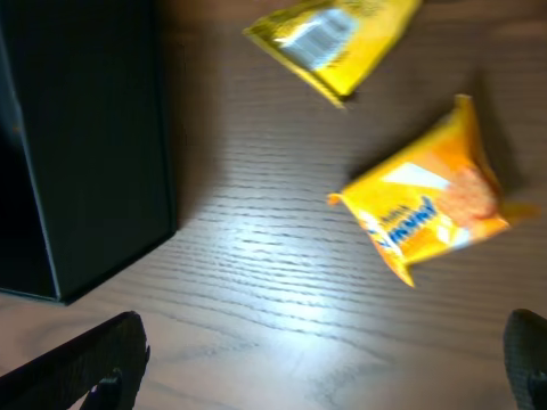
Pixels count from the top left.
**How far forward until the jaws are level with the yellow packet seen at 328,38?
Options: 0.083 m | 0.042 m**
0.083 m

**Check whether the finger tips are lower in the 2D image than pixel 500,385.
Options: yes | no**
no

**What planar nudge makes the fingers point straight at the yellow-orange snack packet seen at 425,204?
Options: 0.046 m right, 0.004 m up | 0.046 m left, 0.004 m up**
0.046 m right, 0.004 m up

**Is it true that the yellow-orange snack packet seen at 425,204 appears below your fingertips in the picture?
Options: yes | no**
no

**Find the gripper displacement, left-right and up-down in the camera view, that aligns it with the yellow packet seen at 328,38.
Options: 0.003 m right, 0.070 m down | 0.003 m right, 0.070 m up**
0.003 m right, 0.070 m up

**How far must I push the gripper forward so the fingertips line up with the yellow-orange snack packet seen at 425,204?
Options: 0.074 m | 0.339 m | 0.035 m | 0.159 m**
0.074 m

